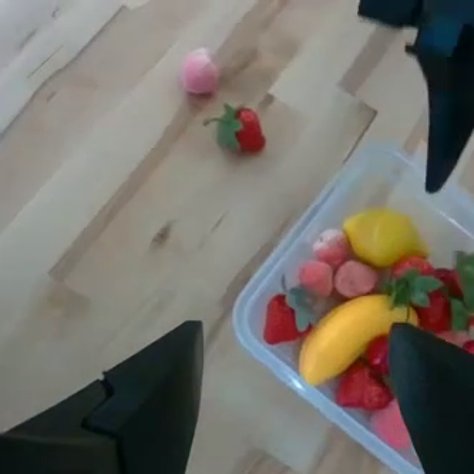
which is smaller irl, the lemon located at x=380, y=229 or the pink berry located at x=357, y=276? The pink berry
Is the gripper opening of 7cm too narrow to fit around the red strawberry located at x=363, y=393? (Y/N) N
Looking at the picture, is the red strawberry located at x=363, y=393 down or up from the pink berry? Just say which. Down
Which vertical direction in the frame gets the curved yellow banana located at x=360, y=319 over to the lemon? Up
